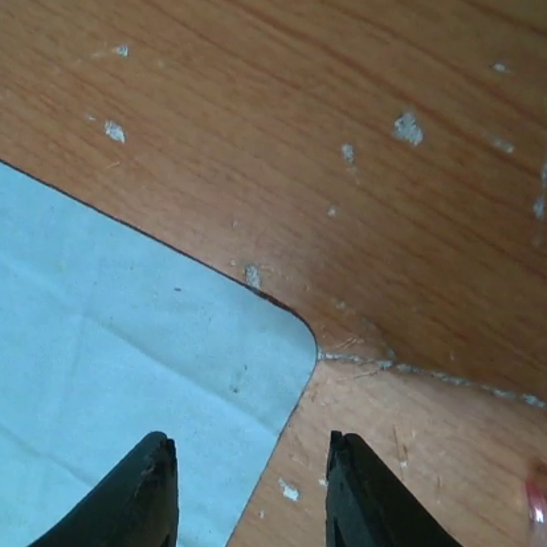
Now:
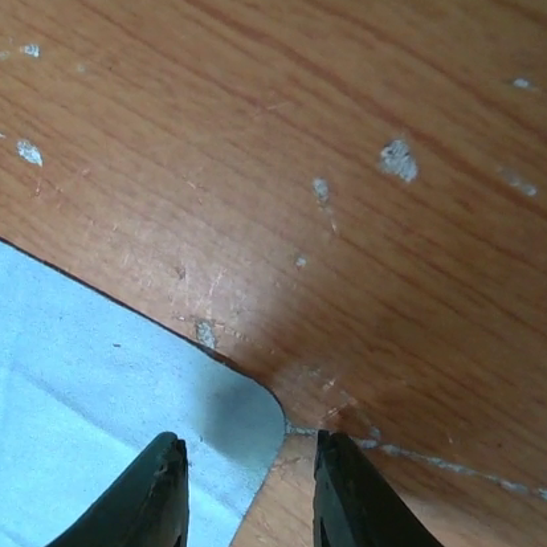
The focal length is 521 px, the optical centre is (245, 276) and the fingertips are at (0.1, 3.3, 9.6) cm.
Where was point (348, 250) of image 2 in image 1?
[370, 202]
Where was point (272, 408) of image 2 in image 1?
[306, 338]
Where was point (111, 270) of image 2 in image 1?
[177, 226]
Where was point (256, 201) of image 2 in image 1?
[297, 165]
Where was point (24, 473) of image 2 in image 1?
[89, 410]
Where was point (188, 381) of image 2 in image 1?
[236, 317]
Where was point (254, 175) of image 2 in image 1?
[296, 144]
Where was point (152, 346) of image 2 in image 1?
[208, 288]
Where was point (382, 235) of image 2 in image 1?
[396, 188]
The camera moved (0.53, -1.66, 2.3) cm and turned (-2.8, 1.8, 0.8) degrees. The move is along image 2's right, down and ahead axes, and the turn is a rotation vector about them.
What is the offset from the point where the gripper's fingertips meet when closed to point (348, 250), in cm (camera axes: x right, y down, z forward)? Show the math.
Same point in image 1: (370, 202)
Lens distortion: small
With the camera's turn undone = (370, 202) rotated by (2.8, -1.8, -0.8) degrees = (353, 175)
Parallax in y = 175 - 250 = -75 px
Pixels from centre = 175 - 276 = -101 px
Depth = (focal length * move down - pixels from centre * move ahead) / parallax = (521 * (-1.66) - (-101) * 2.3) / (-75) = (-864.86 - (-232.3)) / (-75) = -632.56 / (-75) = 8.4 cm
Right of the camera = (x - centre x) * depth / focal length = (348 - 245) * 8.4 / 521 = 1.7 cm
Down from the camera = (y - centre y) * depth / focal length = (250 - 276) * 8.4 / 521 = -0.4 cm
Offset = (right, down, depth) - fingertips = (1.7, -0.4, 8.4) - (0.1, 3.3, 9.6) = (1.6, -3.7, -1.2) cm
Would closing now pinch that exact spot? no
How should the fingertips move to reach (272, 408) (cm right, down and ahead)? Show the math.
Same point in image 1: (306, 338)
Lens distortion: small
With the camera's turn undone = (306, 338) rotated by (2.8, -1.8, -0.8) degrees = (290, 311)
Parallax in y = 311 - 408 = -97 px
Pixels from centre = 311 - 276 = 35 px
Depth = (focal length * move down - pixels from centre * move ahead) / parallax = (521 * (-1.66) - 35 * 2.3) / (-97) = (-864.86 - 80.5) / (-97) = -945.36 / (-97) = 9.7 cm
Right of the camera = (x - centre x) * depth / focal length = (272 - 245) * 9.7 / 521 = 0.5 cm
Down from the camera = (y - centre y) * depth / focal length = (408 - 276) * 9.7 / 521 = 2.5 cm
Offset = (right, down, depth) - fingertips = (0.5, 2.5, 9.7) - (0.1, 3.3, 9.6) = (0.4, -0.8, 0.1) cm
Would closing now pinch that exact spot? maybe
